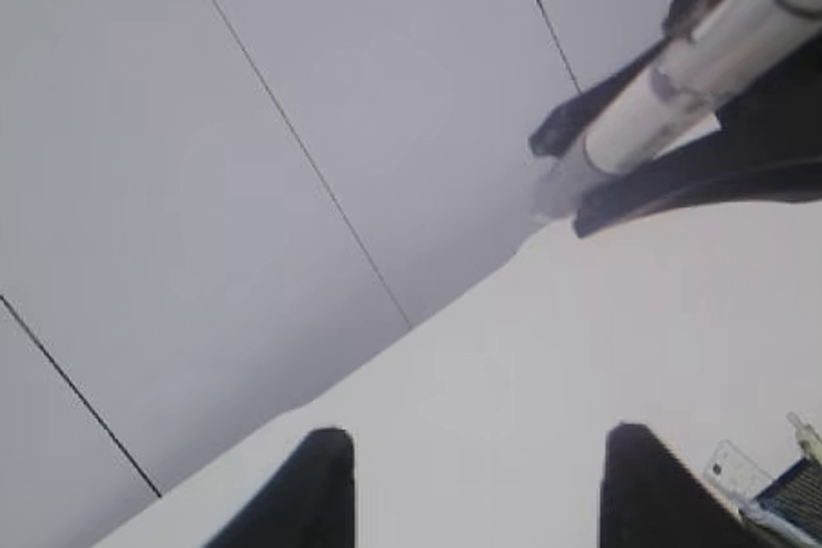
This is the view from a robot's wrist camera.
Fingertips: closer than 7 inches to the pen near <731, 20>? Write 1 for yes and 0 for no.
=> 1
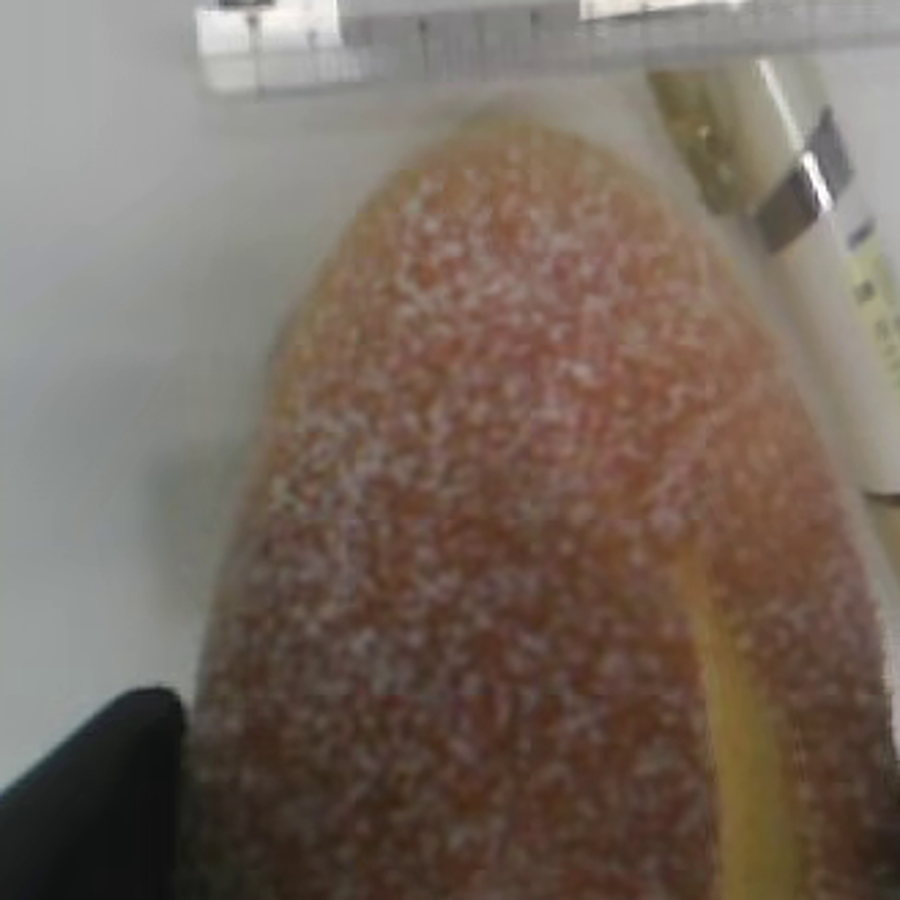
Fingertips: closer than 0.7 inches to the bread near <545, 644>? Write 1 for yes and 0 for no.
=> 0
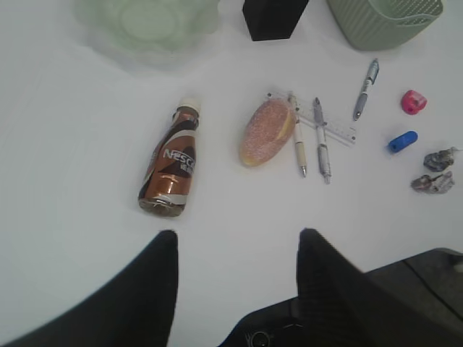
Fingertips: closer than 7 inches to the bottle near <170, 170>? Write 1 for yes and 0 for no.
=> 0
